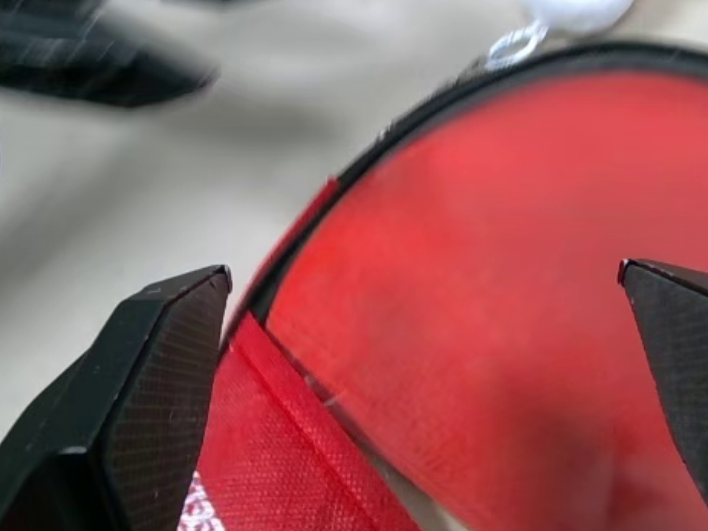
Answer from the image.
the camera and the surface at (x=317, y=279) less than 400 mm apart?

Yes.

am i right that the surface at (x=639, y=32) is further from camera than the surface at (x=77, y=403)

Yes.

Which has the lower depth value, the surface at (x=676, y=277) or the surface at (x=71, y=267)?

surface at (x=676, y=277)

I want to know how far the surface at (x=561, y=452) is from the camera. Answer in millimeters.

145

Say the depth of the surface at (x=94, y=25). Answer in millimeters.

149

